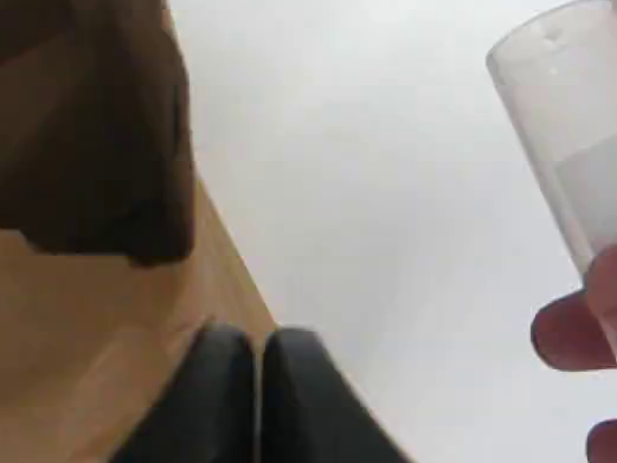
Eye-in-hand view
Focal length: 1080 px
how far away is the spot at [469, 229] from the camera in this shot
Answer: approx. 427 millimeters
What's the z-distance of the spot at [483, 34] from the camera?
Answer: approx. 444 millimeters
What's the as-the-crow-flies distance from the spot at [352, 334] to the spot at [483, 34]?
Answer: approx. 135 millimeters
